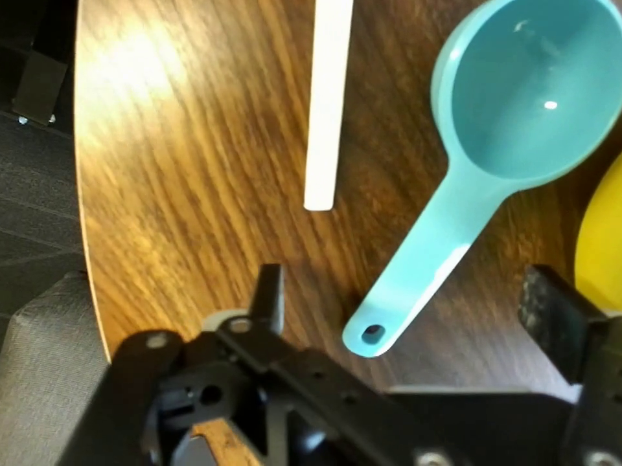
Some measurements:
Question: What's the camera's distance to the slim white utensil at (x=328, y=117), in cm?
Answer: 16.7 cm

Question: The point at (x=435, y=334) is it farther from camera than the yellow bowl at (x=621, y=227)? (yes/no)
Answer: Yes

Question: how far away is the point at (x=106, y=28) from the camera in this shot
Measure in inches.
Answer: 6.1 in

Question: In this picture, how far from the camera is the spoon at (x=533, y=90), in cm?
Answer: 17.0 cm

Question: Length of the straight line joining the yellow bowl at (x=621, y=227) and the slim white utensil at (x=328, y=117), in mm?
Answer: 112 mm

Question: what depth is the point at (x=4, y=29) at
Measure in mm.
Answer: 1075 mm

